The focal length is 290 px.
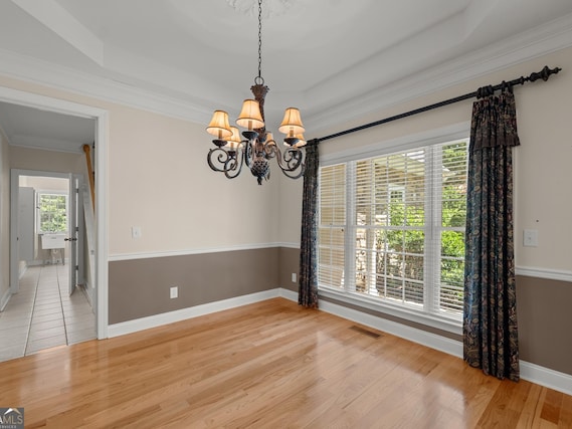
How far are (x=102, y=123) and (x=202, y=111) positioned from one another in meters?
1.18

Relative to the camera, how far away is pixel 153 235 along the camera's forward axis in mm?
3370

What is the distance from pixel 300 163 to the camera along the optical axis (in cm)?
220

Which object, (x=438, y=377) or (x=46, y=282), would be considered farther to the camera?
(x=46, y=282)

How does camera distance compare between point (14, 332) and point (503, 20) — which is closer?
point (503, 20)

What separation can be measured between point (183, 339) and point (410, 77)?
11.9 feet

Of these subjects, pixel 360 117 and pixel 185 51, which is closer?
pixel 185 51

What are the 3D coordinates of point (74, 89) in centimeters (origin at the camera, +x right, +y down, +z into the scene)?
(-211, -125, 283)

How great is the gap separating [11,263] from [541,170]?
7028 millimetres

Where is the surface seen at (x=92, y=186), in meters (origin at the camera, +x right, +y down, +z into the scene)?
(-2.98, -0.44, 4.36)

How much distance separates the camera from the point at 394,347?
2893mm

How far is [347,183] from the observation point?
12.2ft

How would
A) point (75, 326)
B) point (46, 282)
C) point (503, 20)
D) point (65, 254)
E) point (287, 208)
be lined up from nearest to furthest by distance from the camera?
1. point (503, 20)
2. point (75, 326)
3. point (287, 208)
4. point (46, 282)
5. point (65, 254)

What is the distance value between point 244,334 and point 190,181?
198 centimetres

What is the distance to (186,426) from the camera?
1769 millimetres

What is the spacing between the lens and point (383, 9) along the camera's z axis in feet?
7.52

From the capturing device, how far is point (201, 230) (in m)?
3.79

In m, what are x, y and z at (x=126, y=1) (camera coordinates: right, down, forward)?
(-1.23, -1.64, 2.18)

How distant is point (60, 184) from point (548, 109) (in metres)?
10.8

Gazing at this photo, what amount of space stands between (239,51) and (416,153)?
2.10 m

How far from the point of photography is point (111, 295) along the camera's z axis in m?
3.07

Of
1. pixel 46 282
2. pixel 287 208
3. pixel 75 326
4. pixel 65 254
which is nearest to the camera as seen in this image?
pixel 75 326

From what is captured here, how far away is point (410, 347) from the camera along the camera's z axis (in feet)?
9.49
